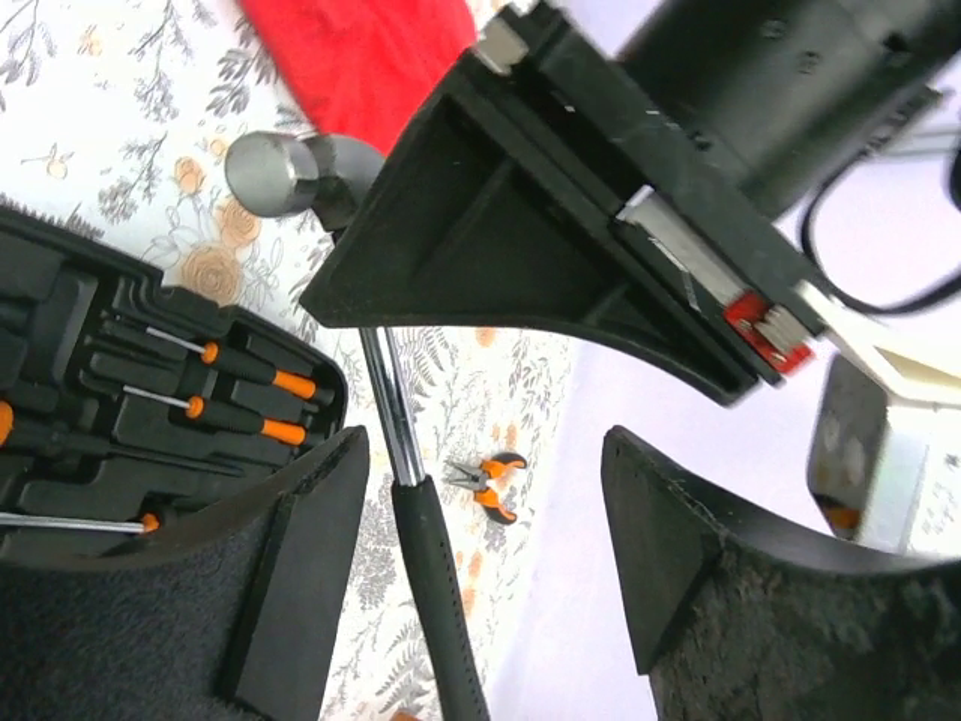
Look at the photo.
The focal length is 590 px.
(1) what's the x/y/z offset of the black ribbed handle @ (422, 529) from the fingertips in centimeters? camera axes: x right, y down, z forward
Solution: (-1.9, 3.3, 3.7)
